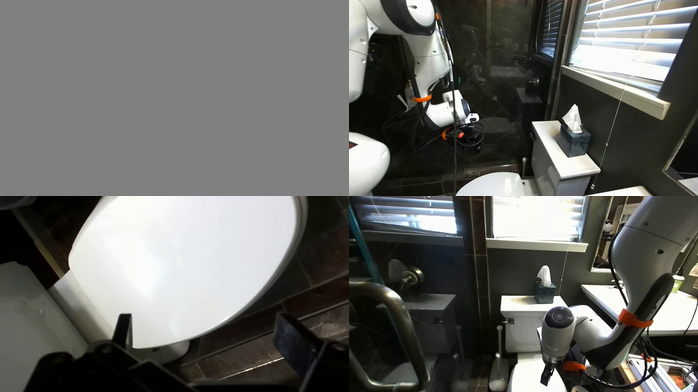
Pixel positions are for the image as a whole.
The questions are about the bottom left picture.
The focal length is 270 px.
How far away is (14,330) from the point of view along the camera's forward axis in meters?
0.536

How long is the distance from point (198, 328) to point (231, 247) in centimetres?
17.7

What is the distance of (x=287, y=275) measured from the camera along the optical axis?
85.2cm

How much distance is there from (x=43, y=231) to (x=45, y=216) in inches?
2.40

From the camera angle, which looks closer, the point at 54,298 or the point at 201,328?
the point at 201,328

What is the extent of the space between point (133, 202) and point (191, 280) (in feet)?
0.599

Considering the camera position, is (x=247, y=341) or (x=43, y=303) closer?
(x=43, y=303)

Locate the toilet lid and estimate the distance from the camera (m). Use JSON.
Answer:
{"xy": [197, 243], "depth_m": 0.486}

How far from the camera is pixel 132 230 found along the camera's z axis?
49.8 cm

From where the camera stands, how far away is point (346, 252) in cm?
79.1

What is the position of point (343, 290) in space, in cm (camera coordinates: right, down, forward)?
(45.0, -0.9, 74.9)

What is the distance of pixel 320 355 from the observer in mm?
117

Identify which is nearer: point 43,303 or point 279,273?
point 279,273

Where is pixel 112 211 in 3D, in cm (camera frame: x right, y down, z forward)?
(-11.8, -15.6, 49.1)

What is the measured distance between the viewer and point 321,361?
0.106m

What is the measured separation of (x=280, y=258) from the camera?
0.470 metres

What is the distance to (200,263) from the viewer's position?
0.499 meters

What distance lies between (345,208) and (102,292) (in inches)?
26.97
